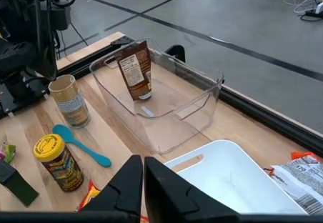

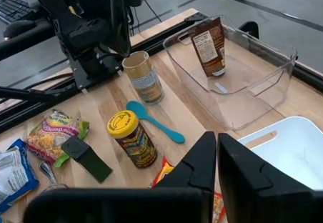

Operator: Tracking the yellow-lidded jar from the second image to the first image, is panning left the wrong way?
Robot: No.
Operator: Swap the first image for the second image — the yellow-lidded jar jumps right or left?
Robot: Right.
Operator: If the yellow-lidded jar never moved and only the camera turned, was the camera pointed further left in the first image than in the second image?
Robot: No.
